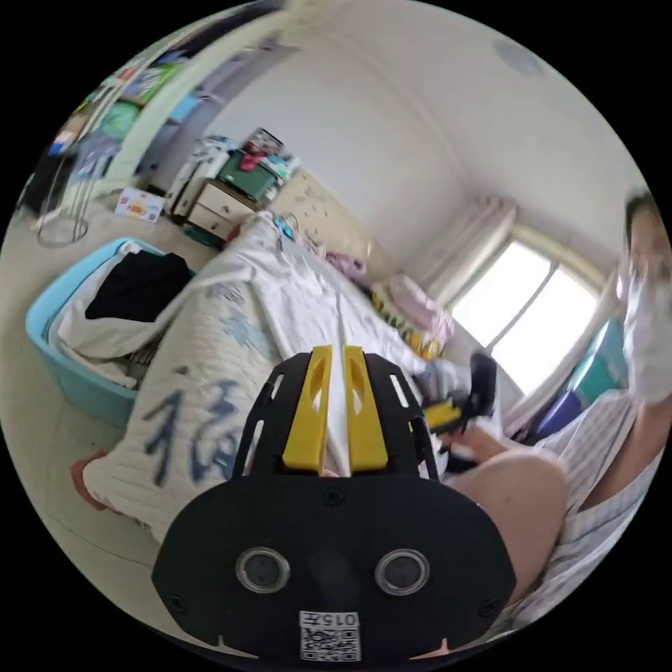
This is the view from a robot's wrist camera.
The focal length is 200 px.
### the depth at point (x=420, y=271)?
~7.9 ft

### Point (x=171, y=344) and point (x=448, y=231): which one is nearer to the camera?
point (x=171, y=344)

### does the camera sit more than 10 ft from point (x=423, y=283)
no

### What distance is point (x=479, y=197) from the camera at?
~6.8 ft

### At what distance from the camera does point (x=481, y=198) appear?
~6.6 ft

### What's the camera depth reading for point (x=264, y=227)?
~3.5 ft

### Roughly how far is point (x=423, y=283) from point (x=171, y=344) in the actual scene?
~8.6 ft

